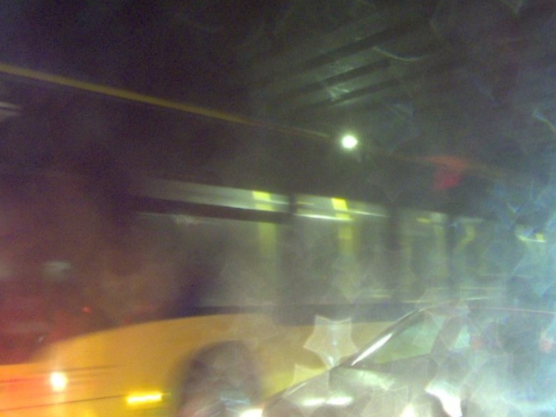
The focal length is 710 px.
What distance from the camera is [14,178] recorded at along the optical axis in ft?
14.8

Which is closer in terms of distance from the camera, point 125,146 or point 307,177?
point 125,146

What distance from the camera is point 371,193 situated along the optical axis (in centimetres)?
699

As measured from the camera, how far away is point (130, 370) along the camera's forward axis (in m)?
4.95

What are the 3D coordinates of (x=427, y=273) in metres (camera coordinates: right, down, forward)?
(2.30, 0.98, 11.11)

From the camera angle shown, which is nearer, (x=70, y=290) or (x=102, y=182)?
(x=70, y=290)

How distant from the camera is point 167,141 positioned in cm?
537

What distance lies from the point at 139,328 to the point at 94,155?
121 cm

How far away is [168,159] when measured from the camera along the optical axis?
5.31 meters

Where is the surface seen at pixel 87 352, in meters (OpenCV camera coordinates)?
(-1.29, 0.93, 4.69)

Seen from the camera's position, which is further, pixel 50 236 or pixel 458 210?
pixel 458 210

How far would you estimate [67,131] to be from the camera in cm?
477

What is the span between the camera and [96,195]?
16.5 ft

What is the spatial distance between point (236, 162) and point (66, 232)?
4.94 feet

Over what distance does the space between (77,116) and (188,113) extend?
0.95m

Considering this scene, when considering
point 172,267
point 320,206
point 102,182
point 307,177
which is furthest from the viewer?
point 320,206

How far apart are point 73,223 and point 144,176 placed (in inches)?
23.7

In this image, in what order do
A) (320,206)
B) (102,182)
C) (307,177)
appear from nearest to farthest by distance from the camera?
(102,182)
(307,177)
(320,206)

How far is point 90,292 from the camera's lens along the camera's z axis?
4798 millimetres

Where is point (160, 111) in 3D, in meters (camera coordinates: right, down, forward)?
(-0.88, -0.69, 5.33)

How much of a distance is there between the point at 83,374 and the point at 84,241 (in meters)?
0.89

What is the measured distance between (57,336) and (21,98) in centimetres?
148

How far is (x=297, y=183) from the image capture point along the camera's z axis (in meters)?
6.32
